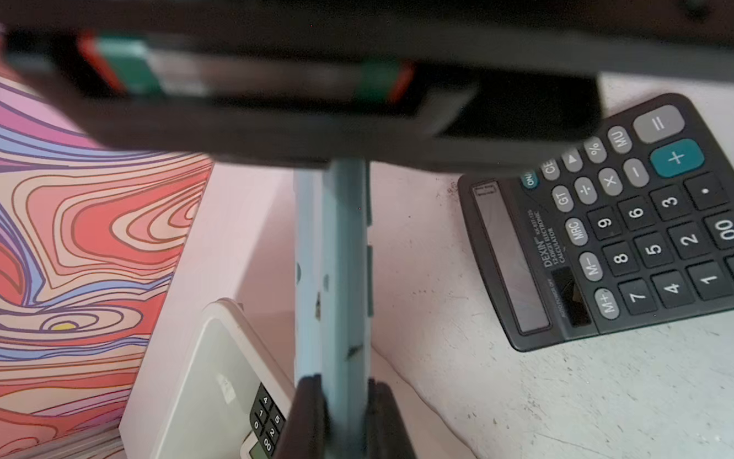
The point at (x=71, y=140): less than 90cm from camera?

Yes

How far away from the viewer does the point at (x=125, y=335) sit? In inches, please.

26.2in

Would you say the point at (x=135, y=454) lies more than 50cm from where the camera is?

Yes

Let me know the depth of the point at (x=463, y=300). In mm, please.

320mm

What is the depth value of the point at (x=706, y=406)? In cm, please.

23.6cm

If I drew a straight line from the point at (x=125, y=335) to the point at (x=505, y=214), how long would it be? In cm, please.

69.1cm

